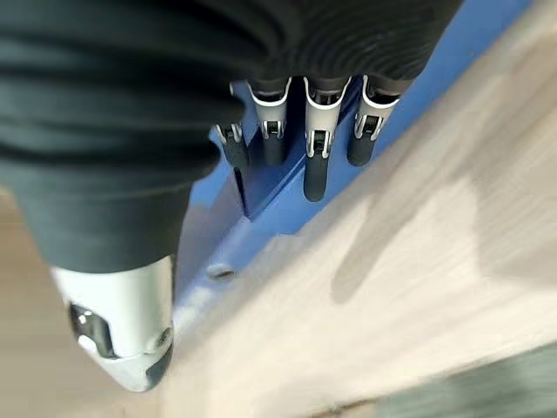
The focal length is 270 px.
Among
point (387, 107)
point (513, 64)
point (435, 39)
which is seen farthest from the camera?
point (513, 64)

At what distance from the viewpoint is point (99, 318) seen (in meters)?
0.07

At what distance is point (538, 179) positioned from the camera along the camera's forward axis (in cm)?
13.7

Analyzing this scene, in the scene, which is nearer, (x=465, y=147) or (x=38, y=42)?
(x=38, y=42)

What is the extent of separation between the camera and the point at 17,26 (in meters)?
0.03

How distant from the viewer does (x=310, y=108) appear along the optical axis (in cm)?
11.9

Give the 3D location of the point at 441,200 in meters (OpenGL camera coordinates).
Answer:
(0.108, 0.012, -0.167)

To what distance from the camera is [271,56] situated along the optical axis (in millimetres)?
60

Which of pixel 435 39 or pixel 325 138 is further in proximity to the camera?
pixel 325 138

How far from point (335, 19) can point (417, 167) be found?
145 millimetres

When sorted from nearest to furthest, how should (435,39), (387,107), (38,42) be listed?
1. (38,42)
2. (435,39)
3. (387,107)

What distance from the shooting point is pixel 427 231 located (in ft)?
0.57

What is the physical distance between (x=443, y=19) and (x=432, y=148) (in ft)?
0.40

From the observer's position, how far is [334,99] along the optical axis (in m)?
0.11

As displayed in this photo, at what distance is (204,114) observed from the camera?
52 mm

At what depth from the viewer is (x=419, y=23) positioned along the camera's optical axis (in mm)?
63

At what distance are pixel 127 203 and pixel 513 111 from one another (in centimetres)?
19.0

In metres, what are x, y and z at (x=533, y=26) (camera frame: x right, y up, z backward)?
(0.135, 0.098, -0.133)

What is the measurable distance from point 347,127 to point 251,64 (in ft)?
0.33

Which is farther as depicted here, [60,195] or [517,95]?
[517,95]

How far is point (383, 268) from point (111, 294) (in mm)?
176

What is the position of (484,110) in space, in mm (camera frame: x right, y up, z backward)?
(122, 61, -151)
